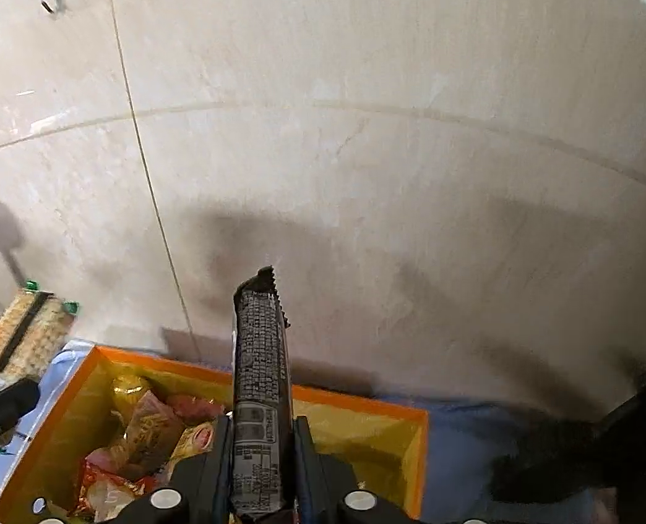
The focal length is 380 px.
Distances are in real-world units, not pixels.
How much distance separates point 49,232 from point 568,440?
59.4 cm

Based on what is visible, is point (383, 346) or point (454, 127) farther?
point (383, 346)

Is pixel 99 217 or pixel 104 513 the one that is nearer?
pixel 104 513

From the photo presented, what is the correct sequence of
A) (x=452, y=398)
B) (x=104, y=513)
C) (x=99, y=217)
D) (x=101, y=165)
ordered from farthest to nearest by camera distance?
1. (x=452, y=398)
2. (x=99, y=217)
3. (x=101, y=165)
4. (x=104, y=513)

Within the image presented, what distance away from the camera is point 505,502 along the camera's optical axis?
319mm

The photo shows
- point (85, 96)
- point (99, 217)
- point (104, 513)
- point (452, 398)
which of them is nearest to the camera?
point (104, 513)

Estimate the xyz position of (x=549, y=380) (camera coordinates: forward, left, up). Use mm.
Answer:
(346, -250, -113)

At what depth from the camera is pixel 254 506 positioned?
83 mm

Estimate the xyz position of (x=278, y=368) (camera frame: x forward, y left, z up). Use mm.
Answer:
(126, 15, -36)

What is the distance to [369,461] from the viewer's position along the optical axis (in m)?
0.357

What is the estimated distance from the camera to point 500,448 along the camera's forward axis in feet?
1.165

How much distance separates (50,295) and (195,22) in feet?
0.681

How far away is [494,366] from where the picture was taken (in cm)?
35.3

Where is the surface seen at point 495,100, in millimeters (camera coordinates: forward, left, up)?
(222, -117, 111)

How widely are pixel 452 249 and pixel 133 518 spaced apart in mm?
283

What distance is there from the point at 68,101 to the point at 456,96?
314 millimetres

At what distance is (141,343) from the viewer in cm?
45.7

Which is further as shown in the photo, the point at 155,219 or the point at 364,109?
the point at 155,219

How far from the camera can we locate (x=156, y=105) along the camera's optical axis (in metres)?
0.266

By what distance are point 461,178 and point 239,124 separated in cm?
16.4

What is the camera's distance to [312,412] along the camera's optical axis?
1.073 ft

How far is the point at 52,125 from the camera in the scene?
28.4 cm

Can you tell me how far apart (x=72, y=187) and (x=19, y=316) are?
0.691 ft
